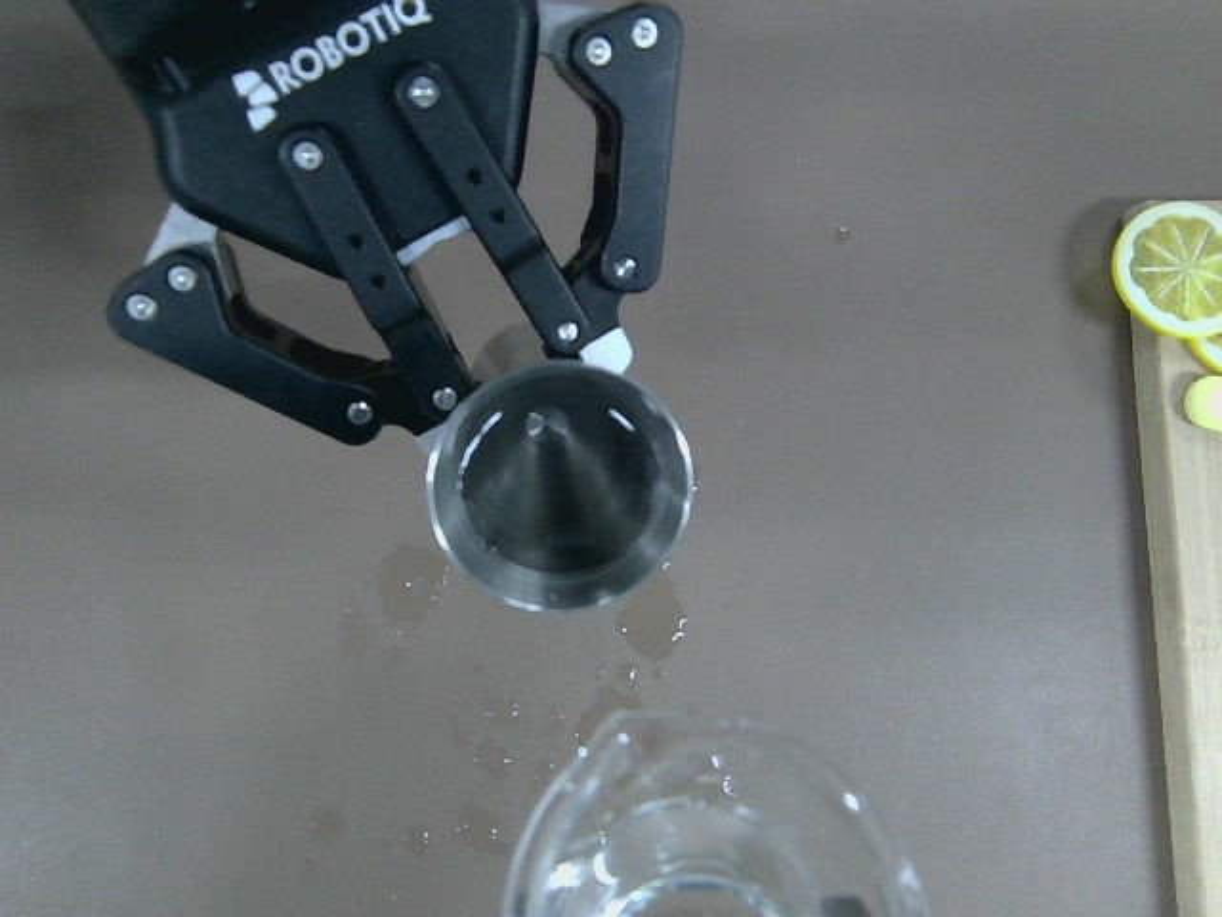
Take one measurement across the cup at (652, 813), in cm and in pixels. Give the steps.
True size ~ 14.1 cm
Edges: (533, 813), (873, 813)
Apparent size = 873 - 533 = 340 px
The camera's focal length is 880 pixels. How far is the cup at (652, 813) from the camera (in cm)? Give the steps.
Depth = focal length * true size / apparent size = 880 * 14.1 / 340 = 36.5 cm
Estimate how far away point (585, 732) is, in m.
0.357
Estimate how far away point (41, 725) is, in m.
0.336
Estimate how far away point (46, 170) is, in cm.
34.9
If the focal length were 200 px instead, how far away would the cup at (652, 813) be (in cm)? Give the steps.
Depth = focal length * true size / apparent size = 200 * 14.1 / 340 = 8.3 cm
